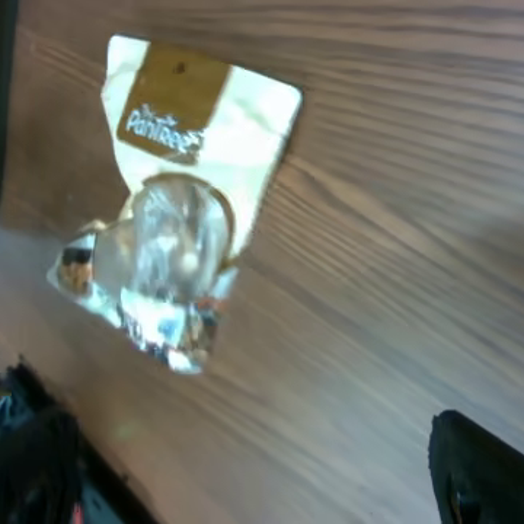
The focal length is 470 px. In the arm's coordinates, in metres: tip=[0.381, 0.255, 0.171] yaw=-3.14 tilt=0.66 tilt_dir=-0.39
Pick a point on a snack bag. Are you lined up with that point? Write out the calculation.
Snack bag: pixel (201, 115)
Where the gripper would land if lowered vertically: (472, 277)
Gap right in the image ≈ -0.149 m
Gap up in the image ≈ 0.082 m
Image right, in the arm's axes = (cos(yaw), sin(yaw)) = (cos(-3.14), sin(-3.14)) = (-1.000, -0.002)
Image up, in the arm's axes = (-sin(yaw), cos(yaw)) = (0.002, -1.000)
Move = gap right × image right + gap up × image up = -0.149 × (-1.000, -0.002) + 0.082 × (0.002, -1.000) = (0.149, -0.082) m
New position = tip + move = (0.381, 0.255) + (0.149, -0.082) = (0.530, 0.173) m
Length of the move = √(0.149² + (-0.082)²) = 0.170 m
Lined up (within 0.02 m)? 0.170 ≥ 0.02, so no
